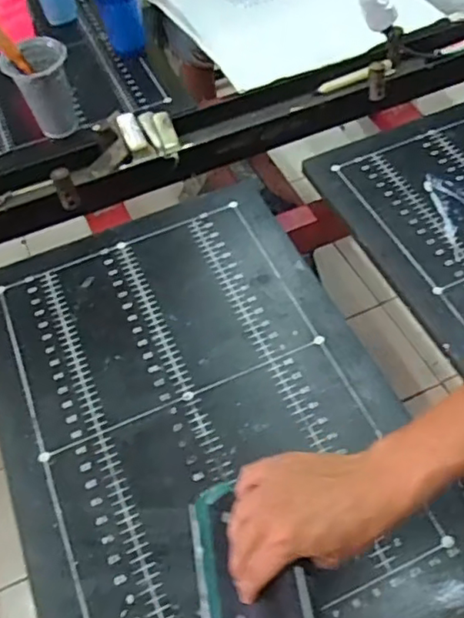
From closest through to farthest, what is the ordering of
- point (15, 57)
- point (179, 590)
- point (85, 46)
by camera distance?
point (179, 590) → point (15, 57) → point (85, 46)

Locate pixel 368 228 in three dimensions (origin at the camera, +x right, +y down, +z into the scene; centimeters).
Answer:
(17.8, -10.1, 75.6)

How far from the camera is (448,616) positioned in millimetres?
471

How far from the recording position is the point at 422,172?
2.688 feet

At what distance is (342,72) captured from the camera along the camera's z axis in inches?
38.54

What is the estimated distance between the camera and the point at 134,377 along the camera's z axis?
0.66 meters

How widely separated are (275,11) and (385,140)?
0.47 meters

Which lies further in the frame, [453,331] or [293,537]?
[453,331]

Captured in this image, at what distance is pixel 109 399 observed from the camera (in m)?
0.64

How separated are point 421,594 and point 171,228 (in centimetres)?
53.8

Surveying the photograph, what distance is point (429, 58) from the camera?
966 millimetres

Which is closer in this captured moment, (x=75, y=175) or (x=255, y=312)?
(x=255, y=312)

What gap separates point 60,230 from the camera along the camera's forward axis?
2.841 ft

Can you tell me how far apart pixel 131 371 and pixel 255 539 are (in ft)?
0.97

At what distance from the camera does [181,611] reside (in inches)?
19.68

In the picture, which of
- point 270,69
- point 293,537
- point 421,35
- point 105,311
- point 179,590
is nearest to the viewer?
point 293,537

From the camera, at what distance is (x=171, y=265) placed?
758 millimetres

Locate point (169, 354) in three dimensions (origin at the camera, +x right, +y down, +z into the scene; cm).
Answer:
(-7.0, 5.4, 67.2)

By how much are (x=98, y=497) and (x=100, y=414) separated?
3.71 inches

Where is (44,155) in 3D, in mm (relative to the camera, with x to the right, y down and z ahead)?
(-283, -229, 926)

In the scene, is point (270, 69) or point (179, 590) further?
point (270, 69)

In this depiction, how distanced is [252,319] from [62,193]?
0.33m

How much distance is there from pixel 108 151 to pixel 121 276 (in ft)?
0.72
